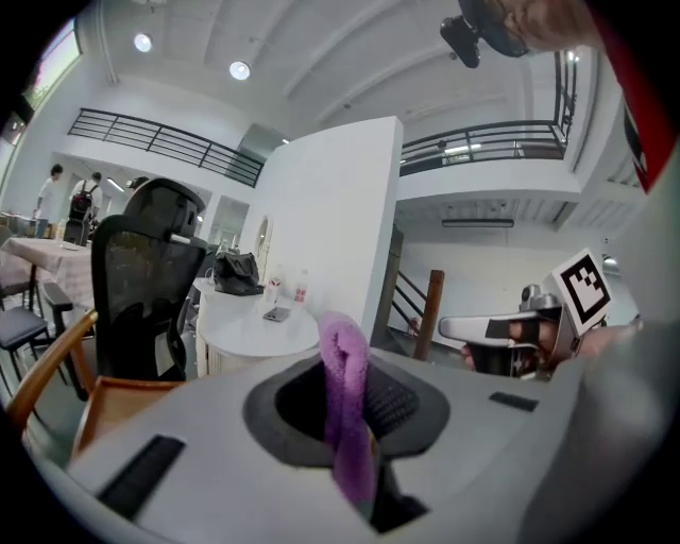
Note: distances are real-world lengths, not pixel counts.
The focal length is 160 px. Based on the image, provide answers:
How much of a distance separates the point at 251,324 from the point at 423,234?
128.29 inches

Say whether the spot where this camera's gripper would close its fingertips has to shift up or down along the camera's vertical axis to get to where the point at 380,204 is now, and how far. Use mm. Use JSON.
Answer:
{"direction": "up", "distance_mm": 354}

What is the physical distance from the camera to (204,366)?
773 millimetres

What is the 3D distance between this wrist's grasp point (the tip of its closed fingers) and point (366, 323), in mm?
572

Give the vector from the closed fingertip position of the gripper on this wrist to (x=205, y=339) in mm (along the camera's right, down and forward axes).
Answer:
(-326, 106, 184)

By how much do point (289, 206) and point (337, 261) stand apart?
958mm

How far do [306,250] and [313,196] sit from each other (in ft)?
1.427

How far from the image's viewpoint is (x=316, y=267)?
0.925m

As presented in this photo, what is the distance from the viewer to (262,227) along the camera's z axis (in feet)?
5.863

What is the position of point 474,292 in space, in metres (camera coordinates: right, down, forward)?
(2.214, 0.350, 2.199)

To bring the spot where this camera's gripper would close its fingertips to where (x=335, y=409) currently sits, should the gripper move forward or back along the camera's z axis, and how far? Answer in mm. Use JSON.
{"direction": "back", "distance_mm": 24}

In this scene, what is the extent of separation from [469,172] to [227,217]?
4.566 m

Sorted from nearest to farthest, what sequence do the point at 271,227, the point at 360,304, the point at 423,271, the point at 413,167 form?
the point at 360,304, the point at 271,227, the point at 413,167, the point at 423,271

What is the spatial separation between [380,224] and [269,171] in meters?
3.023

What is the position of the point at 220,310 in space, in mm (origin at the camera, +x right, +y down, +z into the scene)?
(-435, 141, 491)

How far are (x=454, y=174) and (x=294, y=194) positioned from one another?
78.12 inches

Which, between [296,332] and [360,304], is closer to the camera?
[296,332]

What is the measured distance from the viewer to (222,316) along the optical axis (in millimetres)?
453

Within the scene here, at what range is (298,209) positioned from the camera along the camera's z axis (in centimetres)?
126.8

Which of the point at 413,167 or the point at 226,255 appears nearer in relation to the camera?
the point at 226,255

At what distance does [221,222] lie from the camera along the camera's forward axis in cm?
310.2

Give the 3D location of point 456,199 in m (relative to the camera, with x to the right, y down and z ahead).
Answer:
(1.508, -0.950, 1.725)

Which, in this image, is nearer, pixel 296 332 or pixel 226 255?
pixel 296 332

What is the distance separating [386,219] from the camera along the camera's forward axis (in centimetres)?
67.5

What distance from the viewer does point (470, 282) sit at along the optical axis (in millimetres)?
2269

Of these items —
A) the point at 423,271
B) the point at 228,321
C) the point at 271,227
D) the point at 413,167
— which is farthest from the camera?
the point at 423,271

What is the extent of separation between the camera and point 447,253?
8.490 ft
